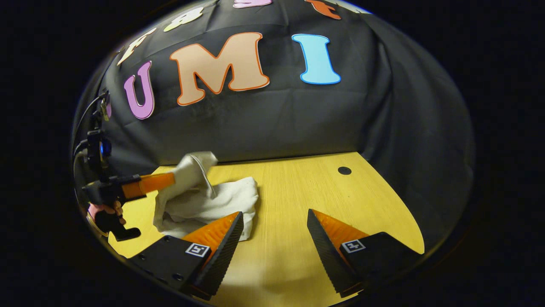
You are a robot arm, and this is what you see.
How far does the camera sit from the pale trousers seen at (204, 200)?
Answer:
approx. 329 millimeters
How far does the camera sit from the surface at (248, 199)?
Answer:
approx. 354 millimeters
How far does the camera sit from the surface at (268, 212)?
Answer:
approx. 351 millimeters
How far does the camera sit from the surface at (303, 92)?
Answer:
approx. 441 millimeters
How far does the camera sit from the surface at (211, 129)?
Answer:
approx. 497 millimeters
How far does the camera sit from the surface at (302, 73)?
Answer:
approx. 404 millimeters
